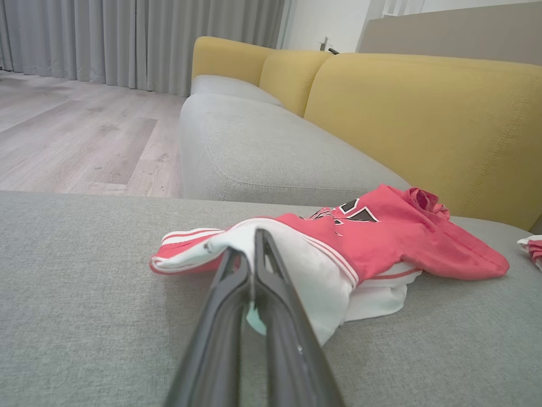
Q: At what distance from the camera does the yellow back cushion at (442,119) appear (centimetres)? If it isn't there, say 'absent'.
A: 75cm
